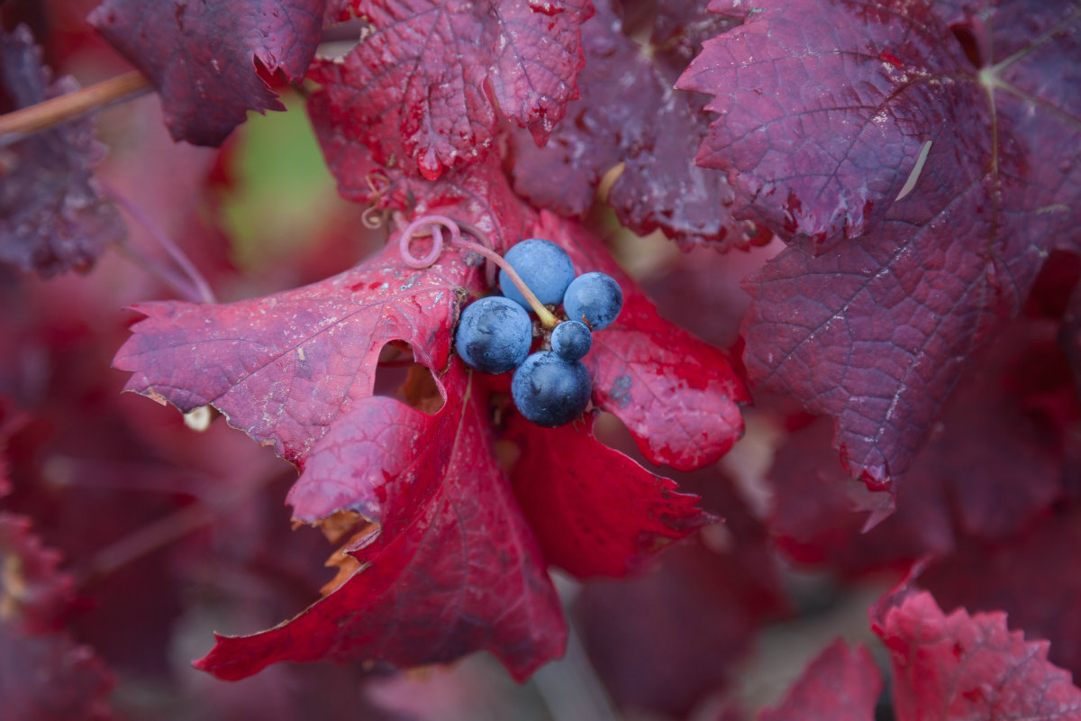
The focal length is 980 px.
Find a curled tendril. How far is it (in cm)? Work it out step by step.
Location: (459, 241)
Edges: (398, 216), (558, 320)
Size in the image = √((558 − 398)² + (320 − 216)²) = 191 px
Actual size ≈ 3.1 cm
Distance from the camera = focal length × actual size ÷ size in the image = 980 × 3.1 ÷ 191 = 15.9 cm
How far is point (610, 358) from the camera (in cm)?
16.3
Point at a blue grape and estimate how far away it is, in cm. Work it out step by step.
Location: (494, 335)
Edges: (458, 353), (529, 315)
Size in the image = √((529 − 458)² + (353 − 315)²) = 81 px
Actual size ≈ 1.2 cm
Distance from the camera = focal length × actual size ÷ size in the image = 980 × 1.2 ÷ 81 = 14.5 cm
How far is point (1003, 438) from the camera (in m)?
0.219
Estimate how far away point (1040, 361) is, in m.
0.212
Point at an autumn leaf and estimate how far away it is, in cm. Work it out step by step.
Location: (422, 454)
Edges: (128, 342), (681, 536)
Size in the image = √((681 − 128)² + (536 − 342)²) = 586 px
Actual size ≈ 9.4 cm
Distance from the camera = focal length × actual size ÷ size in the image = 980 × 9.4 ÷ 586 = 15.7 cm
